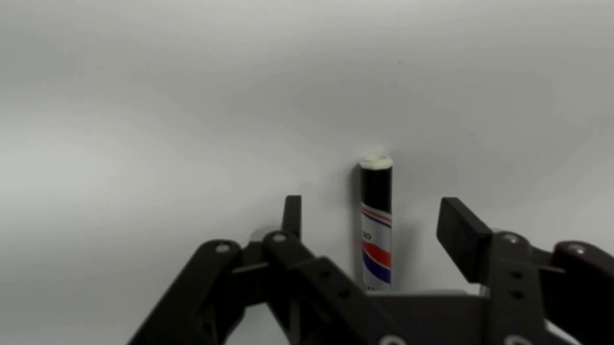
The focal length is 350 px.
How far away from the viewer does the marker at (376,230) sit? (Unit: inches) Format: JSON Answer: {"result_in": 7.1}
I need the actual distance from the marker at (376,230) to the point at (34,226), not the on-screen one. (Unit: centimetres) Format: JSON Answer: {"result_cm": 19.0}
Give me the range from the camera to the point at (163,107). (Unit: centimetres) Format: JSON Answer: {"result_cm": 17.5}
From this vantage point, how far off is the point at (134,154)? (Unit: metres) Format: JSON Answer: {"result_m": 0.183}
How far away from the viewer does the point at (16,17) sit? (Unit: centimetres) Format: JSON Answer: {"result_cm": 16.5}
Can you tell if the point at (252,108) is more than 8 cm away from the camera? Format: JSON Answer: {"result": true}
